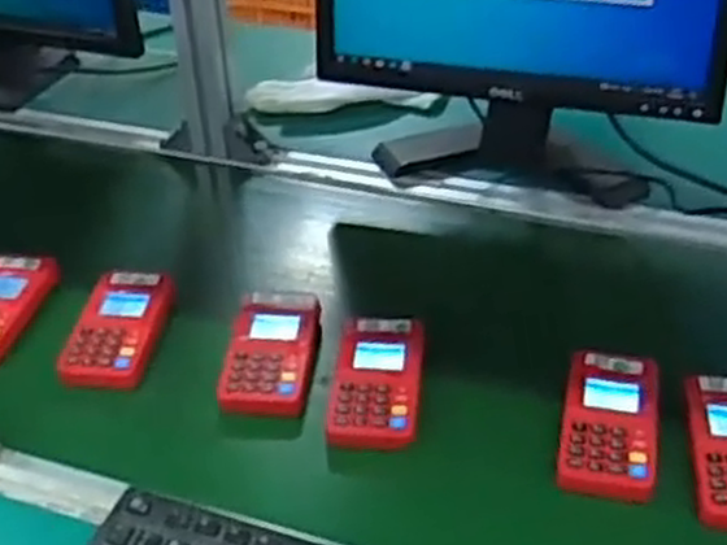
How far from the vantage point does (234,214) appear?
1.05 metres

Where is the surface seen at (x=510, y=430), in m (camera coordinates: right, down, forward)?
(0.118, 0.126, 0.837)

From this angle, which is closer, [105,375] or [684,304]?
[105,375]

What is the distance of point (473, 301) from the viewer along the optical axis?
98.0 cm

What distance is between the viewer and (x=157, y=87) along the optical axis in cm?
123.3

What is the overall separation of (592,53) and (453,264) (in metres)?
0.23

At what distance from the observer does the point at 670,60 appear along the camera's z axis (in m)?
0.88

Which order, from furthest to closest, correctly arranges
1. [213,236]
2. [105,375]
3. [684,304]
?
[213,236]
[684,304]
[105,375]

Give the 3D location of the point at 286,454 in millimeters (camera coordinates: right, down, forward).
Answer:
(-62, 147, 845)

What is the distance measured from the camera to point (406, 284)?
1000 mm

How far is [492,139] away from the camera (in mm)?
1008

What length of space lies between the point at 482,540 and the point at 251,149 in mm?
451

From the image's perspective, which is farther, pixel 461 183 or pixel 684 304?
pixel 461 183

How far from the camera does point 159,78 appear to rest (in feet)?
4.03

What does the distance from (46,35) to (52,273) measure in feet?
1.28

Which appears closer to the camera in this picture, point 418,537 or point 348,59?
point 418,537

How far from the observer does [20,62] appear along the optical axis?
1.23 metres

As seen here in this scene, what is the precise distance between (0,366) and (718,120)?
62.2 cm

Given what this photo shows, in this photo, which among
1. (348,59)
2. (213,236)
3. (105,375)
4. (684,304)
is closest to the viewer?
(105,375)

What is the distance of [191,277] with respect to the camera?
1090 mm

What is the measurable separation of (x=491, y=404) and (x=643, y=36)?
33.7cm

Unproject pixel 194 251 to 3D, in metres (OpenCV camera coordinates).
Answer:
(-0.176, -0.023, 1.082)

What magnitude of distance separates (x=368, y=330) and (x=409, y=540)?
0.558 ft
